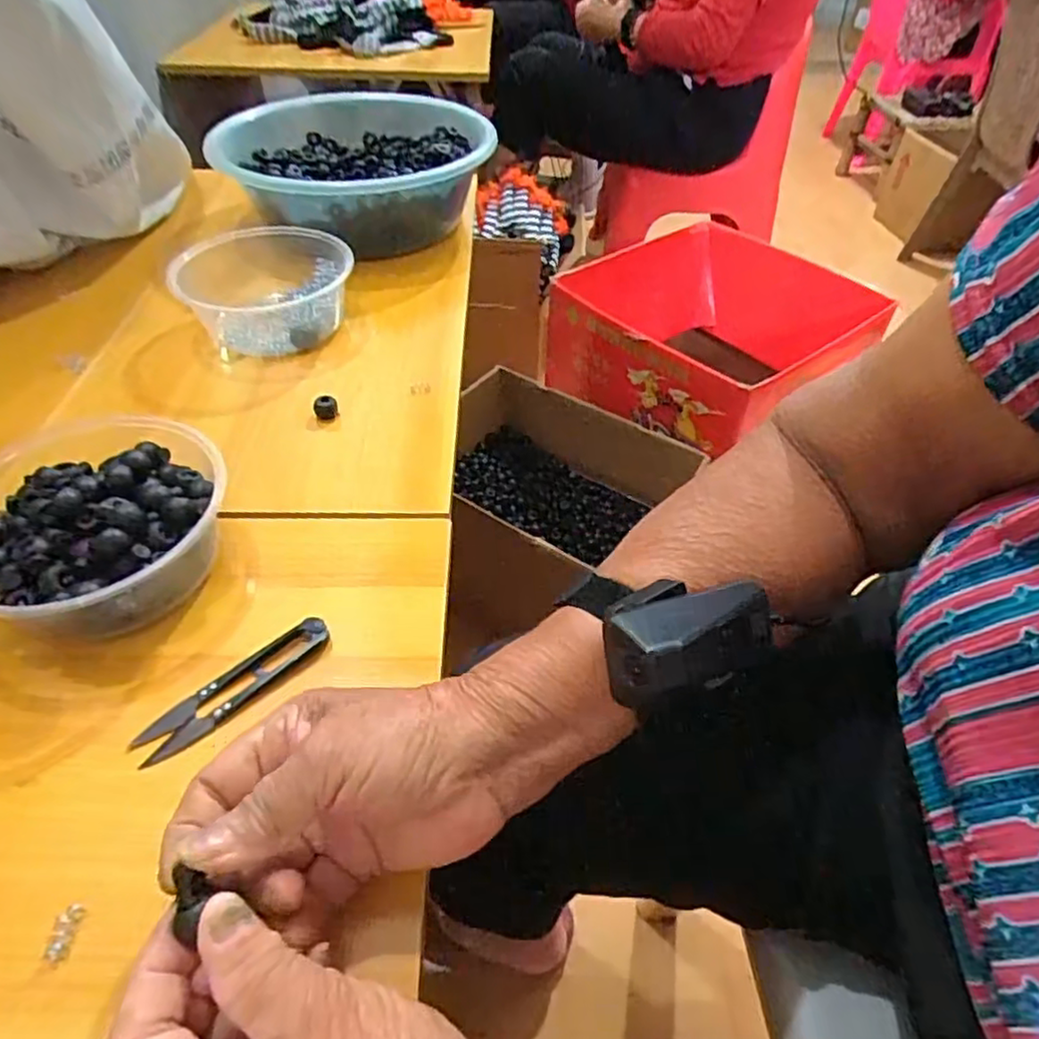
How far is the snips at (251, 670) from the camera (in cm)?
33.7
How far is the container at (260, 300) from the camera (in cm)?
57.1
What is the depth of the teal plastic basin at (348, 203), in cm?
69.0
